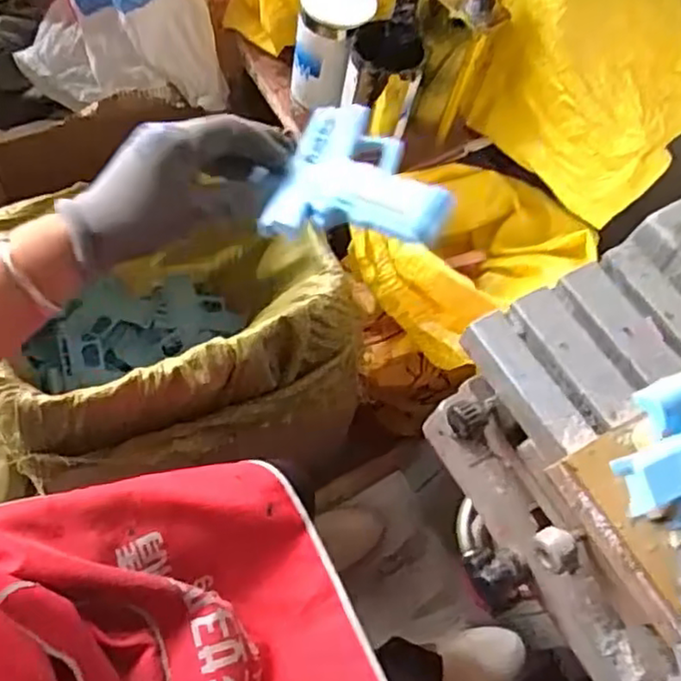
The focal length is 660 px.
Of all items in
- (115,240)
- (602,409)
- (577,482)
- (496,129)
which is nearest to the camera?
(577,482)

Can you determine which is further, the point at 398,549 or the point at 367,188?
the point at 398,549

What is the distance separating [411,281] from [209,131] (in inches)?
19.78

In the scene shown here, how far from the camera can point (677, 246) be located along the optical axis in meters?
0.51

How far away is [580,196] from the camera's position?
3.183 feet

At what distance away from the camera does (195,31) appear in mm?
1051

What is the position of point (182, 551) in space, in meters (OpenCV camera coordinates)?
(-0.144, 0.192, 0.582)

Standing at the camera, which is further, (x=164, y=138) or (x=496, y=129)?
(x=496, y=129)

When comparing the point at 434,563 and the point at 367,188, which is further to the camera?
the point at 434,563

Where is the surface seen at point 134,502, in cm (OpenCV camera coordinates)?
(-18.2, 14.3, 56.1)

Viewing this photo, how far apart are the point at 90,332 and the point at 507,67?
2.321ft

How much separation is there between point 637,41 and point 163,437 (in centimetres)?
72.6

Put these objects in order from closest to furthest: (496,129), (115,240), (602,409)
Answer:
(602,409), (115,240), (496,129)

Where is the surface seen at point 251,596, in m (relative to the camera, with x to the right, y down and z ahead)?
(-0.084, 0.240, 0.602)

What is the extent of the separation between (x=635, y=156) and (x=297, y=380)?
1.672ft

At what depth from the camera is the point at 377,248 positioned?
2.908 feet

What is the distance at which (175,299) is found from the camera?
3.417ft

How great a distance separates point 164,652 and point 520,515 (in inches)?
12.00

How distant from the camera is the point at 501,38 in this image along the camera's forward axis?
3.036 feet

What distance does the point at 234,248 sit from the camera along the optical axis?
969 millimetres

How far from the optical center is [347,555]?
997mm

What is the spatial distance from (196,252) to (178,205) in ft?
1.97

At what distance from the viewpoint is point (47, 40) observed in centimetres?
116.5
